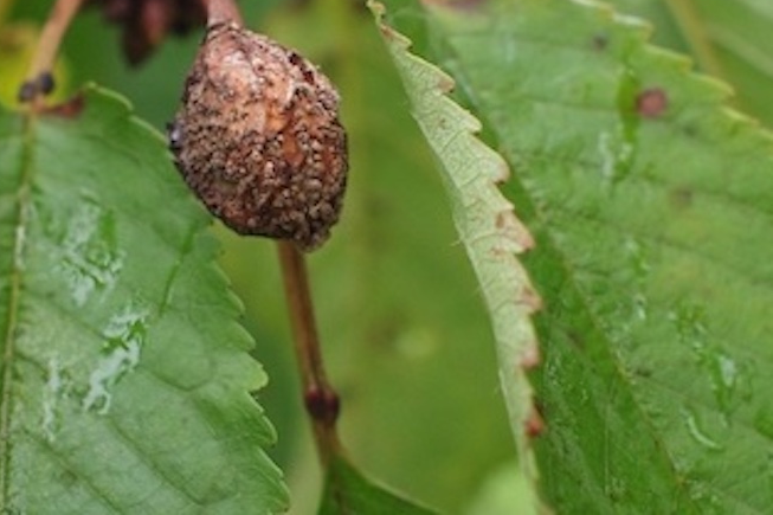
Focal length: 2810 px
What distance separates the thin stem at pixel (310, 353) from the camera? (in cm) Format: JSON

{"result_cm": 19.3}

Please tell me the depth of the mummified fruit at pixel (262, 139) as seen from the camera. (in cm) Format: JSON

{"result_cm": 17.2}

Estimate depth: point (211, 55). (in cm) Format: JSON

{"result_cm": 17.6}

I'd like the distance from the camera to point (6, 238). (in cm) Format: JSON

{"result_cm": 18.8}

